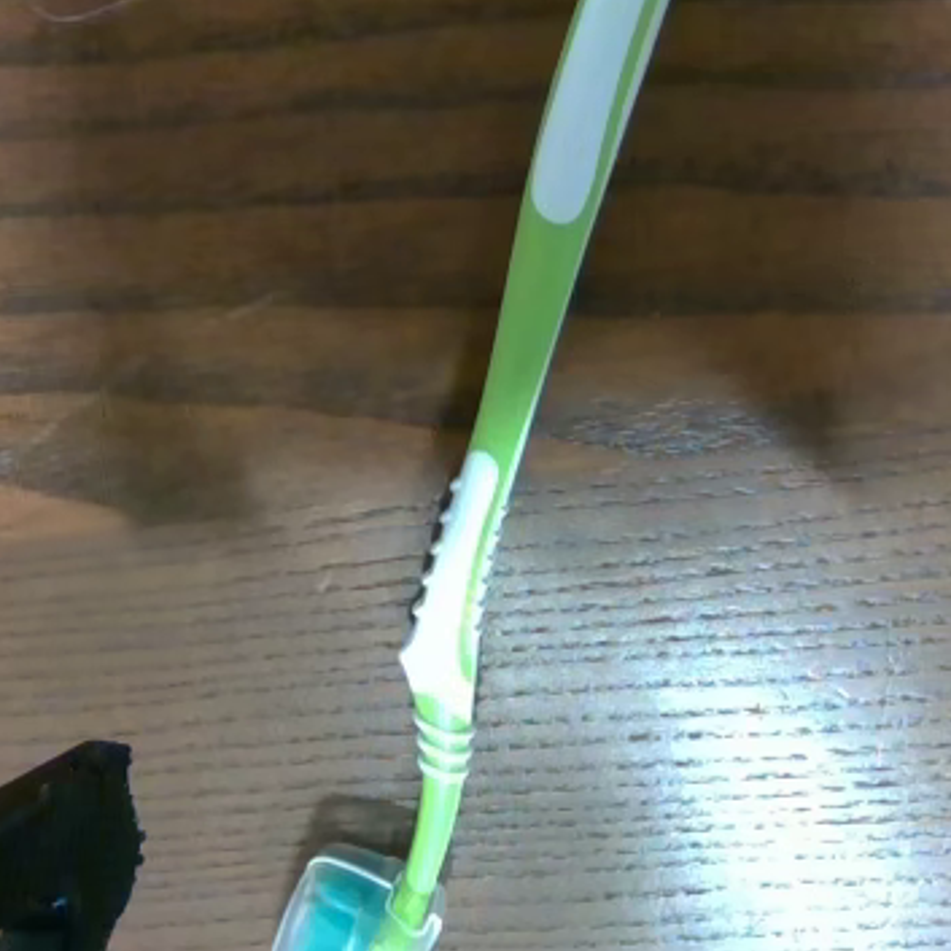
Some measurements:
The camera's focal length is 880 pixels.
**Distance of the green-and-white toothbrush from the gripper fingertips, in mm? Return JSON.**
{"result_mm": 31}

